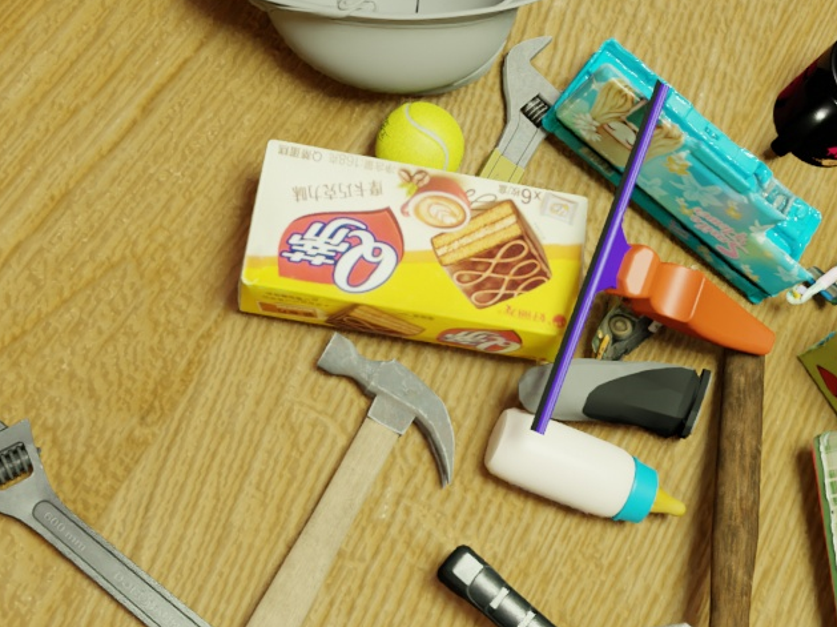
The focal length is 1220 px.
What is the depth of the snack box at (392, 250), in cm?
85.2
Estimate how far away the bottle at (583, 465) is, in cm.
85.0
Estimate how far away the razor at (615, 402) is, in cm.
86.2
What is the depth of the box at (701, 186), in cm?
92.4
